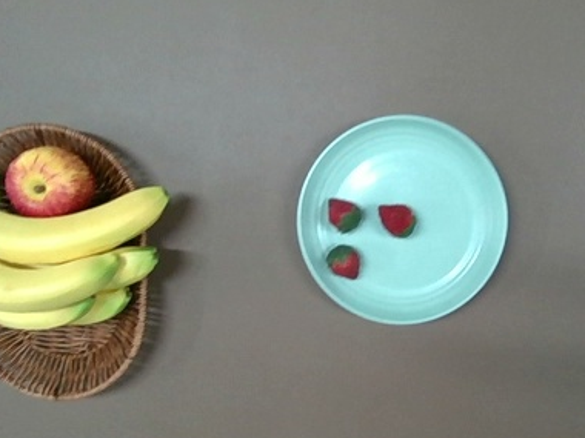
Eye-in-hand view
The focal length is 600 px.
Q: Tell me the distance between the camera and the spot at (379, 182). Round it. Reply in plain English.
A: Looking through the camera, the spot at (379, 182) is about 58 centimetres away.
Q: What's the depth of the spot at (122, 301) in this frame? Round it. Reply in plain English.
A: From the lens, the spot at (122, 301) is about 60 centimetres away.
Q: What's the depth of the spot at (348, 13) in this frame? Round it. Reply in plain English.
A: The spot at (348, 13) is at a depth of 58 centimetres.
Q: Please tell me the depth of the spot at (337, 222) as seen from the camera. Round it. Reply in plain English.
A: The spot at (337, 222) has a depth from the camera of 56 centimetres.
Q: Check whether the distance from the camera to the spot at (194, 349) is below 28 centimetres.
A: No
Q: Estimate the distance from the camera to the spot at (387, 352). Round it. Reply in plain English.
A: The range from the camera to the spot at (387, 352) is 60 centimetres.
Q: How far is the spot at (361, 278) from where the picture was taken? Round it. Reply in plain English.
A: Relative to the camera, the spot at (361, 278) sits at a depth of 59 centimetres.
